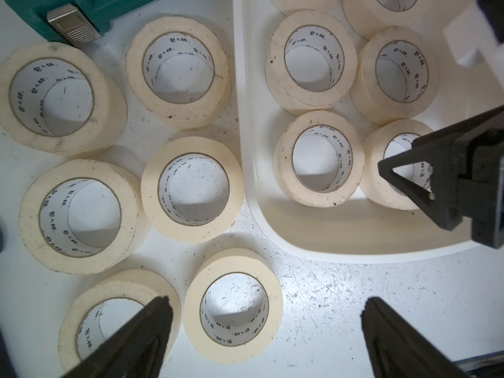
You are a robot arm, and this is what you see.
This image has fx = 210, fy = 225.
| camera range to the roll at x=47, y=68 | 237 millimetres |
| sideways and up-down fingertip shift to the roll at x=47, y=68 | left 248 millimetres; up 93 millimetres |
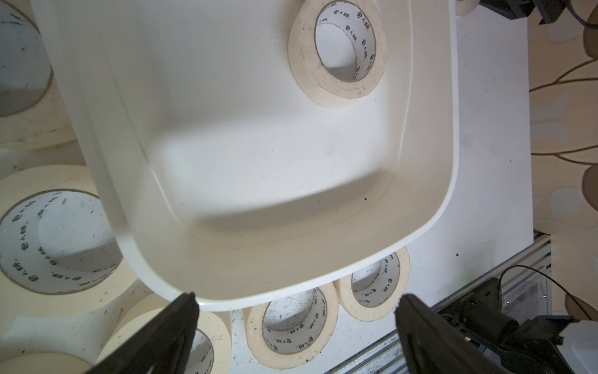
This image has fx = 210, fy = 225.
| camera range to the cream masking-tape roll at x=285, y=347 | 254 millimetres |
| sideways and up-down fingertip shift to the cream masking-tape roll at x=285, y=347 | left 15 millimetres; down 190 millimetres |
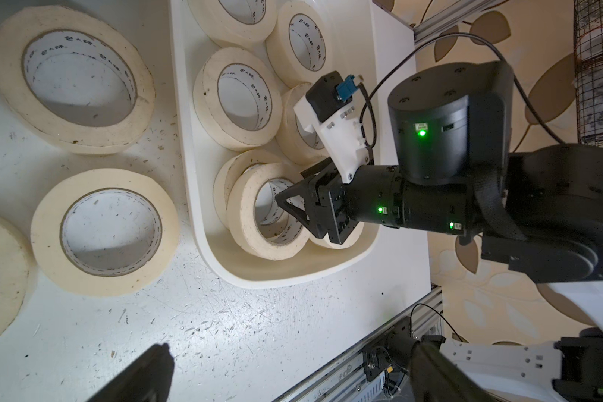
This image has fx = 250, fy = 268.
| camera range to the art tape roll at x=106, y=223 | 263 millimetres |
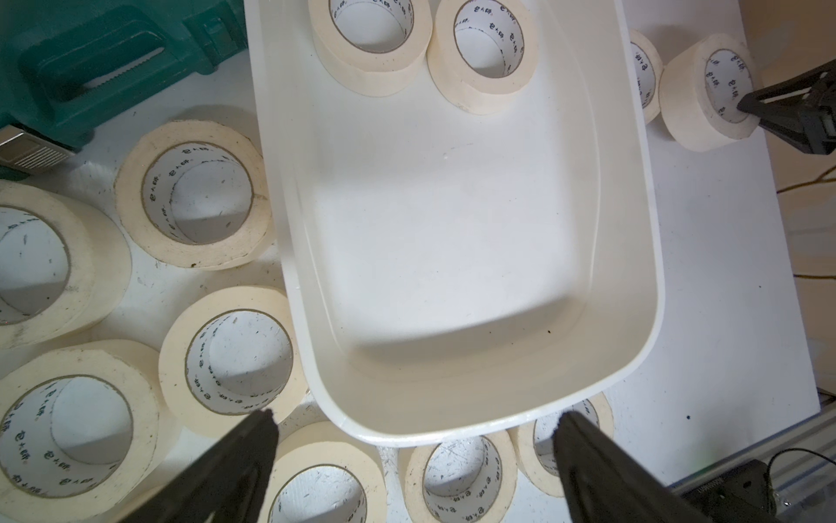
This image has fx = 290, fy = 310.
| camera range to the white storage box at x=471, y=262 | 322 millimetres |
